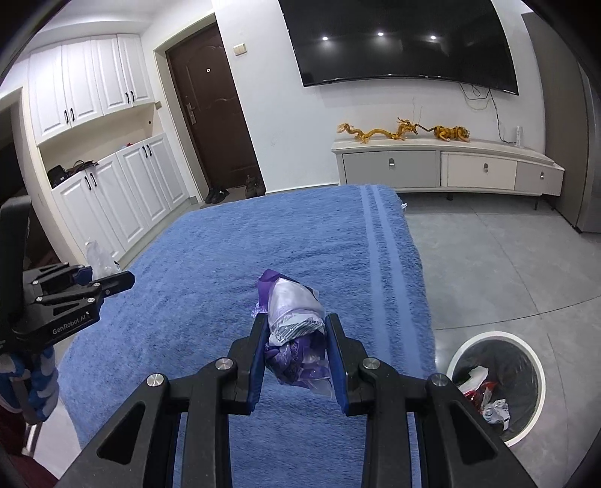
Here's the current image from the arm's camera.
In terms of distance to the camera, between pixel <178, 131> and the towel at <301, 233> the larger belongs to pixel <178, 131>.
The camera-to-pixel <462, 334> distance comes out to 23.5 inches.
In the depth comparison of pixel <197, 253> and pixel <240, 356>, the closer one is pixel <240, 356>.
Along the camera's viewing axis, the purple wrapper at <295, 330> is 3.9 inches out.
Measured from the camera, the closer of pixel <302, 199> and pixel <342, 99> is pixel <302, 199>.
